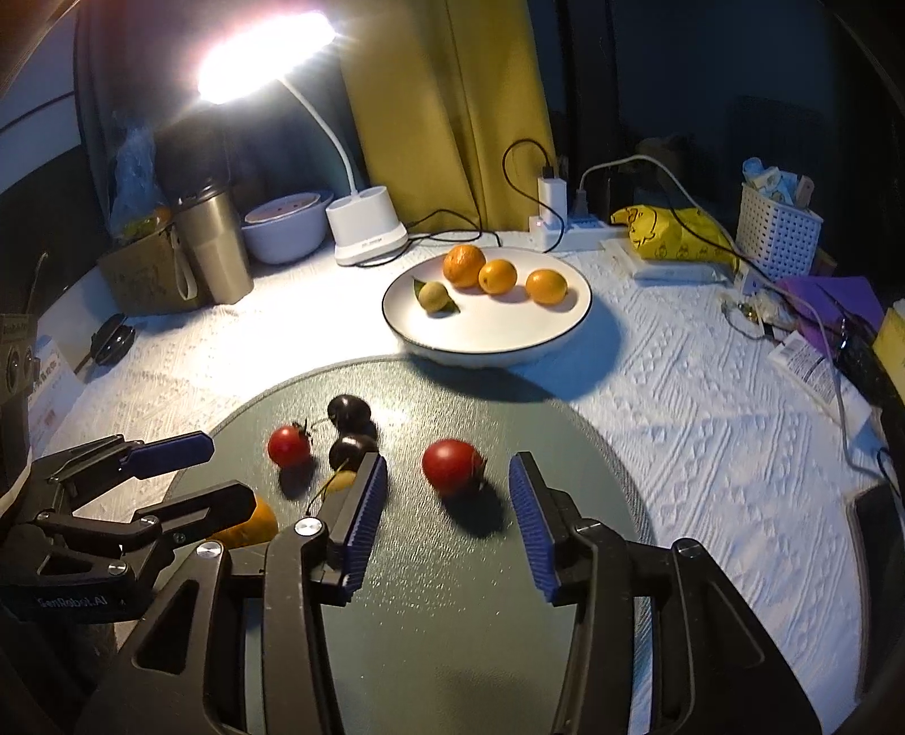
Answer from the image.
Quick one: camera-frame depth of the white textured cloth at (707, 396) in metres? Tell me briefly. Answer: 0.202 meters from the camera.
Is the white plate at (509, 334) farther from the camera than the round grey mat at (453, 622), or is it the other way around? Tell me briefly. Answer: The white plate, I'd say.
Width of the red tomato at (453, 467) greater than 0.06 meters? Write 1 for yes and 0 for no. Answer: 0
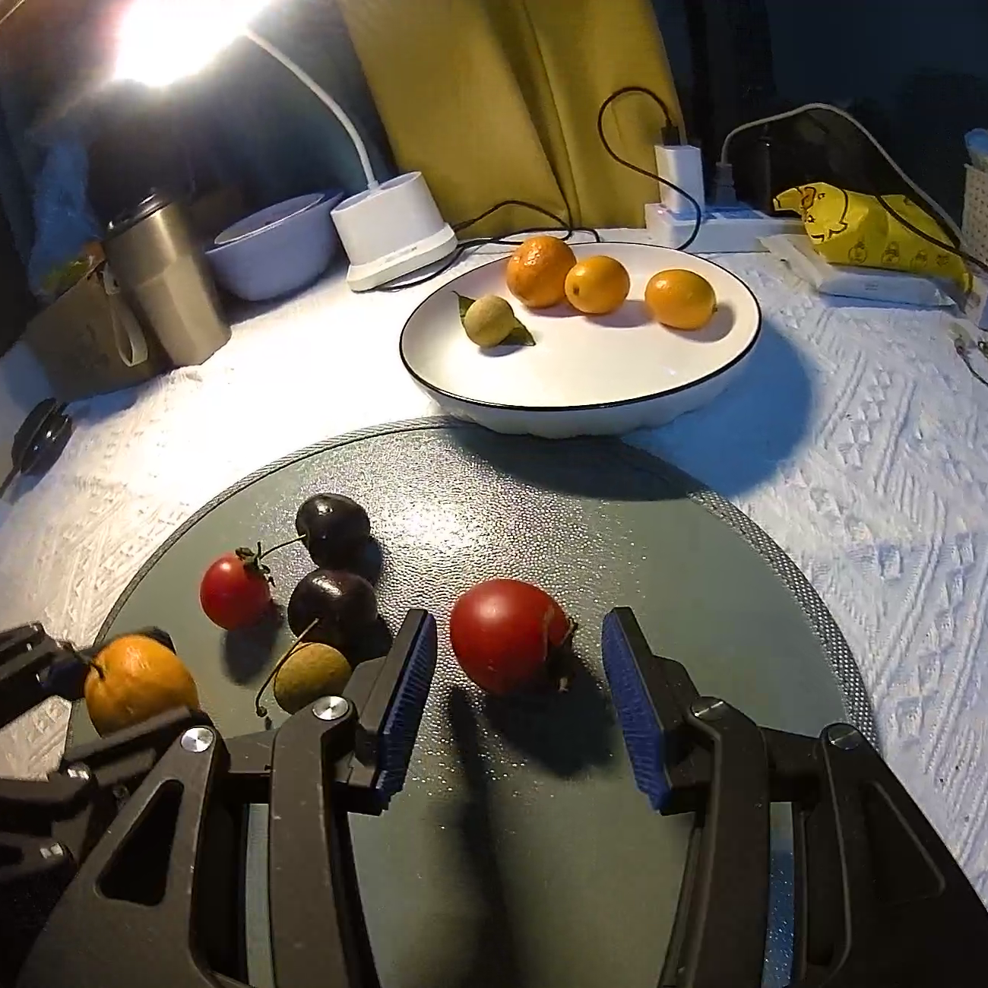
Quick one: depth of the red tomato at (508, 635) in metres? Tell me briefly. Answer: 0.107 meters from the camera.
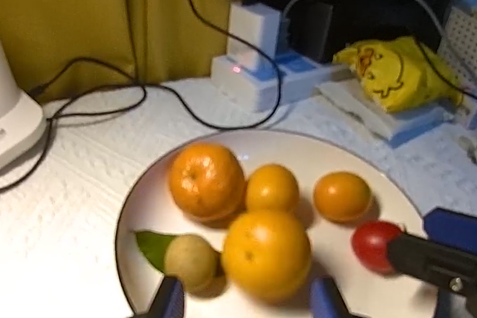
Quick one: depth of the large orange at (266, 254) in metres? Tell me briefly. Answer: 0.148 meters from the camera.
